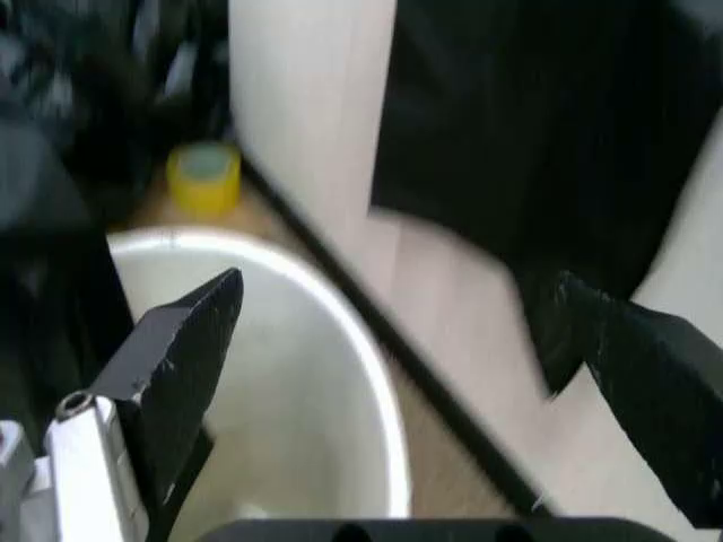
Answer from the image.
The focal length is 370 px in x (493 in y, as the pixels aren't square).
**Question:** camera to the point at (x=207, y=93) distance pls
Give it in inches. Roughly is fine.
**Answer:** Roughly 26 inches from the viewpoint.

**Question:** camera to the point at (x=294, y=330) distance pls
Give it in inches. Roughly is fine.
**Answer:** Roughly 11 inches from the viewpoint.

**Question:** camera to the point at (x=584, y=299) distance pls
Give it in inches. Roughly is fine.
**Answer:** Roughly 4 inches from the viewpoint.

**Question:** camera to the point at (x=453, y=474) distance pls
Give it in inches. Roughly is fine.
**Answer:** Roughly 18 inches from the viewpoint.

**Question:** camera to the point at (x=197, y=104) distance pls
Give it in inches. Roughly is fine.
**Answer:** Roughly 25 inches from the viewpoint.

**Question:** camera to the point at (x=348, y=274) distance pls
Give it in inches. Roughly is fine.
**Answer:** Roughly 24 inches from the viewpoint.

